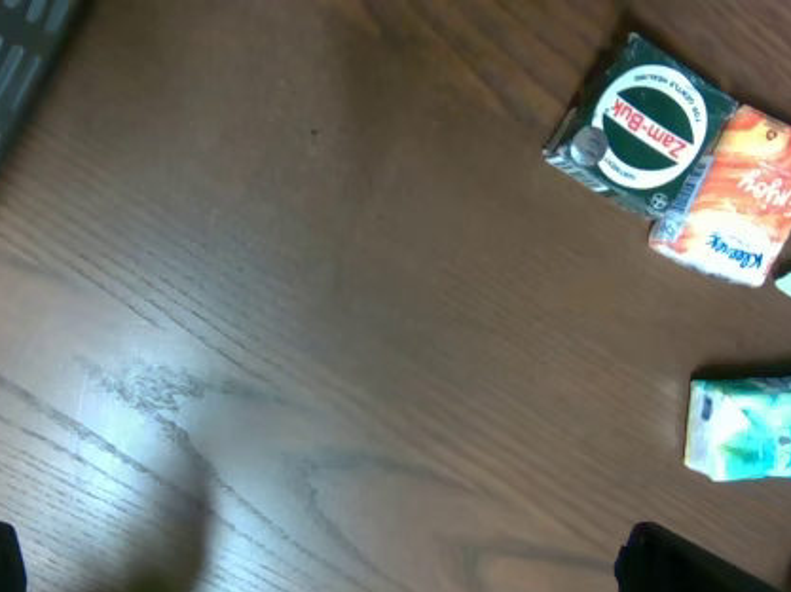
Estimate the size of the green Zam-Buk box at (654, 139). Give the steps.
Actual size ≈ 7.0 cm
Edge pixels: (583, 92), (703, 172)
Size in pixels = √((703 − 583)² + (172 − 92)²) = 144 px
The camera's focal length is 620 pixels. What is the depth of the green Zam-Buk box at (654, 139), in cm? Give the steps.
Depth = focal length × actual size / size in pixels = 620 × 7.0 / 144 = 30.1 cm
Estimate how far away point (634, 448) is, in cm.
35.1
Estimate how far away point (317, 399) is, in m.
0.34
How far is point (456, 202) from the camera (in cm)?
31.6
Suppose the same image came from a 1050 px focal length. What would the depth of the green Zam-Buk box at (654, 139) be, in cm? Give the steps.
Depth = focal length × actual size / size in pixels = 1050 × 7.0 / 144 = 51.0 cm
